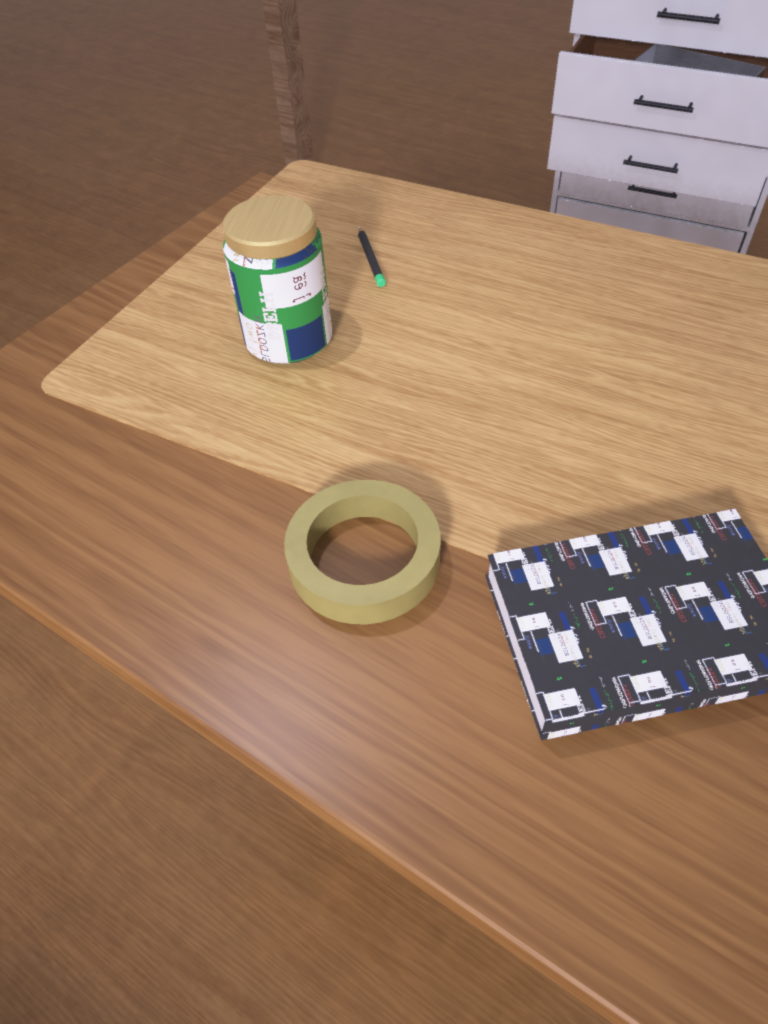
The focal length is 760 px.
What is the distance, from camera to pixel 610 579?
0.487 metres

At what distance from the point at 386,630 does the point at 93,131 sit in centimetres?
303.3

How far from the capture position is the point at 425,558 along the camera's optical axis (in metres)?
0.504

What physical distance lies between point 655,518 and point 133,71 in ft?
11.488

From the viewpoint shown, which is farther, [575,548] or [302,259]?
[302,259]

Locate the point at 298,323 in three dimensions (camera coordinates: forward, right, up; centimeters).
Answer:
(63.6, -7.1, 15.8)

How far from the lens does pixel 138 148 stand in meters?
2.781

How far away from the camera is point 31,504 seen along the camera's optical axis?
22.91 inches

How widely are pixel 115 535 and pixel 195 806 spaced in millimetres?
869

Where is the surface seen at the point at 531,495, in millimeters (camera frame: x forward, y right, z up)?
(566, 110, 12)

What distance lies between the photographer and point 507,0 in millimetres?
3580

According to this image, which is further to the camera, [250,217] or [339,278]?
[339,278]

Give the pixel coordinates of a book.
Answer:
(635, 621)

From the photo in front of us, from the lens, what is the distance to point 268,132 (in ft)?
9.256

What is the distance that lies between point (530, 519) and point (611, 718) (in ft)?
0.526

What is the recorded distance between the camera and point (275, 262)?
1.939 ft

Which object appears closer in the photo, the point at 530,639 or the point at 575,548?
the point at 530,639

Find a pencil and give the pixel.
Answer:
(371, 258)

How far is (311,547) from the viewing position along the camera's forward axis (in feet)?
1.762
